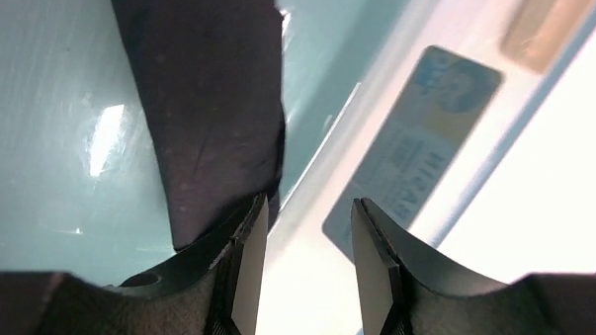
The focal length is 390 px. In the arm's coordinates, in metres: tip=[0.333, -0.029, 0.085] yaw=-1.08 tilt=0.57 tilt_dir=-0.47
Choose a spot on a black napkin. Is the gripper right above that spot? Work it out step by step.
Black napkin: pixel (199, 18)
Going straight down, the gripper lands at: (252, 133)
Gap right in the picture ≈ -0.018 m
Gap up in the picture ≈ 0.057 m
Picture right, in the arm's axes = (cos(yaw), sin(yaw)) = (cos(-1.08), sin(-1.08)) = (0.471, -0.882)
Picture up, in the arm's axes = (-sin(yaw), cos(yaw)) = (0.882, 0.471)
Move = gap right · picture right + gap up · picture up = -0.018 · (0.471, -0.882) + 0.057 · (0.882, 0.471) = (0.042, 0.043) m
Goal = tip + move = (0.333, -0.029) + (0.042, 0.043) = (0.375, 0.014) m
Length of the move = √(0.042² + 0.043²) = 0.060 m
Lined up (within 0.02 m)? 0.060 ≥ 0.02, so no
